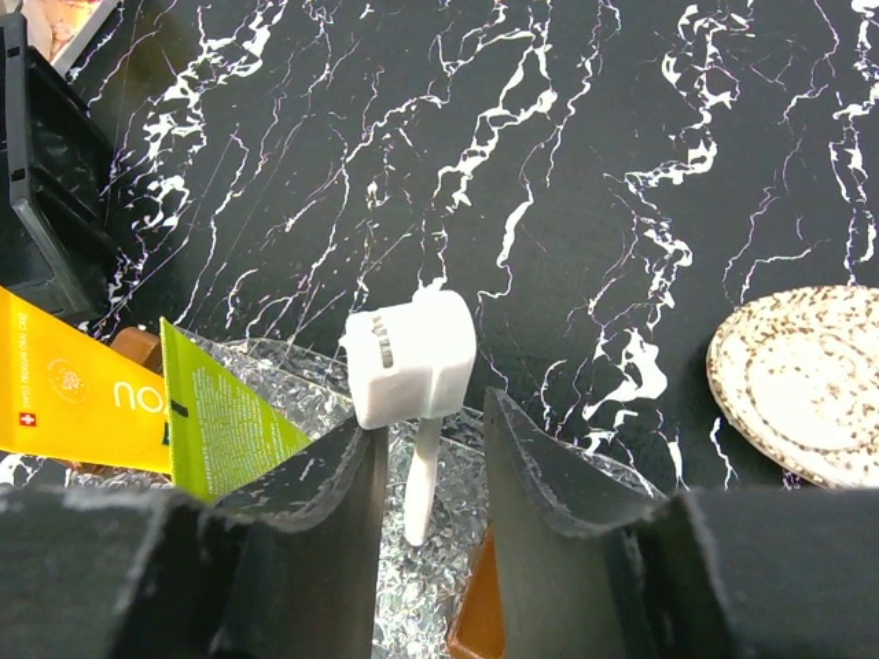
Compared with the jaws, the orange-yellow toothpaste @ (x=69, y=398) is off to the left.
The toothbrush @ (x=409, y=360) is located 1.7 inches from the end effector's fingertips.
